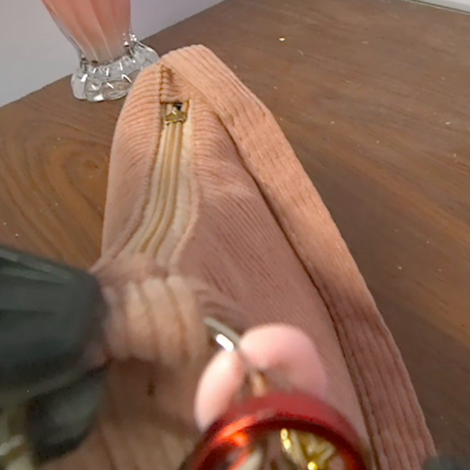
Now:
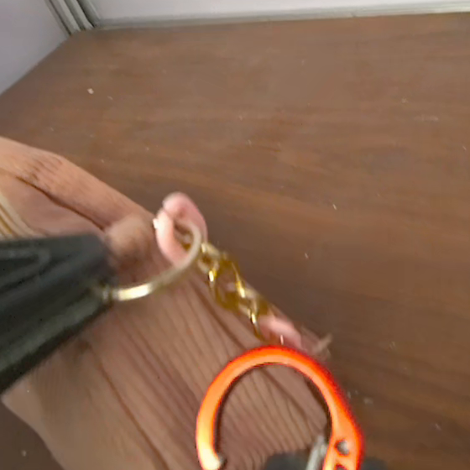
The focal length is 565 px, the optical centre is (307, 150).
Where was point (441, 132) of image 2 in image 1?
out of view
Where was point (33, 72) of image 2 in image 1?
[226, 3]
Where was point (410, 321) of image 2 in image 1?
out of view
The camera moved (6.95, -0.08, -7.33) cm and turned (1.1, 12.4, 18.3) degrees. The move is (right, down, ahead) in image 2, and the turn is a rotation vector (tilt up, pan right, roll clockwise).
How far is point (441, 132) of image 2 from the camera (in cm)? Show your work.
In image 1: out of view, so can't triangulate
Depth ≈ 45.8 cm
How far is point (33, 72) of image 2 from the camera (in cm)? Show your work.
In image 1: (226, 3)
Lens distortion: small, but non-square pixels can throw off triangulation
Depth ≈ 83.9 cm
